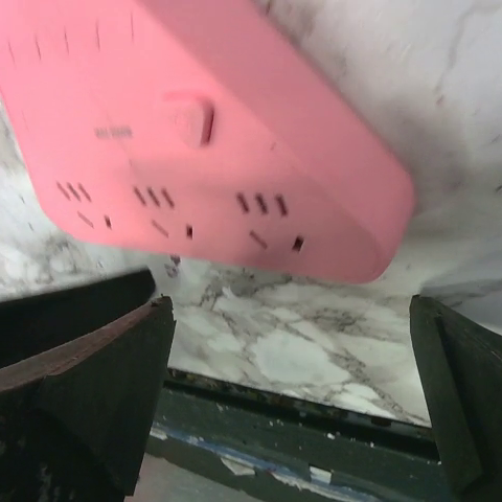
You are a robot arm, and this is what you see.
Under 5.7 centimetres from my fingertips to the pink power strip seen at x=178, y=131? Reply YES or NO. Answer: NO
